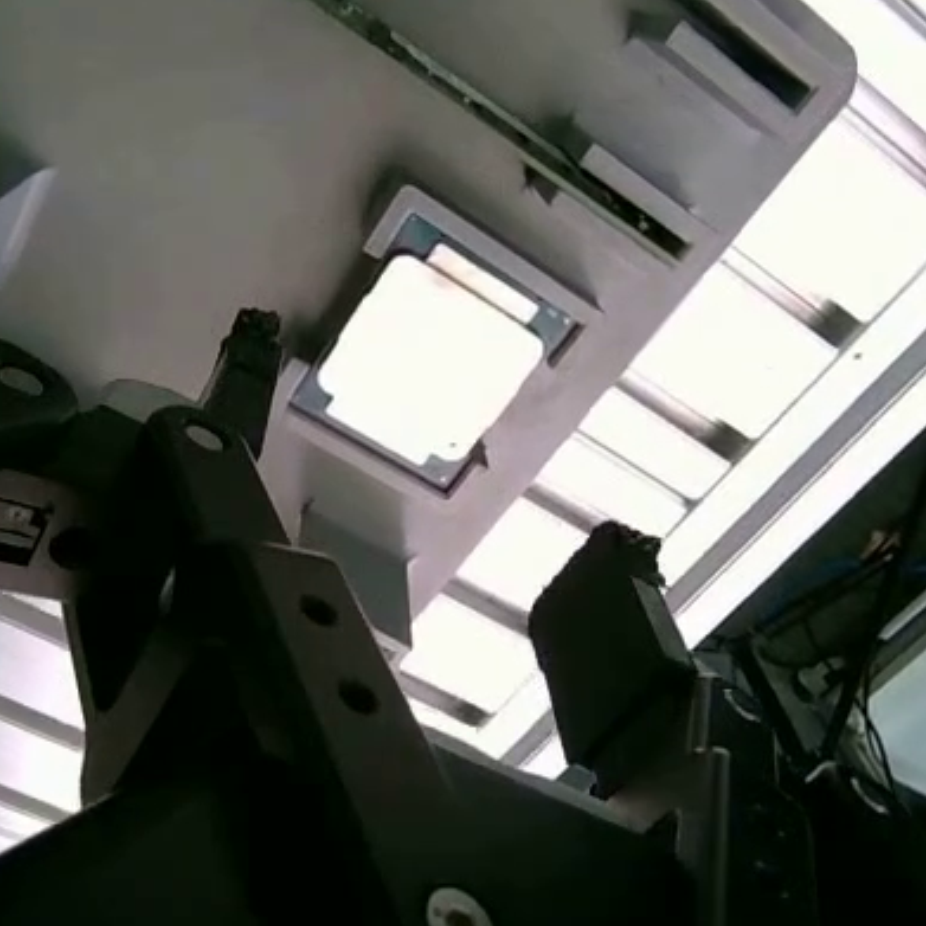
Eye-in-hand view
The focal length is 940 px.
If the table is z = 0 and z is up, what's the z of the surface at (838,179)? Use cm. It's 0.0 centimetres up.
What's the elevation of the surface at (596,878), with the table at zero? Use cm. It's 17.4 centimetres up.
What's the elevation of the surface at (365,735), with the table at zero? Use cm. Its height is 17.1 centimetres.
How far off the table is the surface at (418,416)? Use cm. It's 1.9 centimetres up.
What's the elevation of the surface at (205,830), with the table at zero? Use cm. Its height is 17.8 centimetres.
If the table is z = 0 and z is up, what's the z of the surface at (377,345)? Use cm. It's 1.9 centimetres up.
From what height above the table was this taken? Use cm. The camera is at 22.4 centimetres.
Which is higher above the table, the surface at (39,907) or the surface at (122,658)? The surface at (39,907) is higher.
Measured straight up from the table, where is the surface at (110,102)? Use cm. It's 0.0 centimetres up.
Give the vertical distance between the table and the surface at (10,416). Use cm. Its height is 13.6 centimetres.
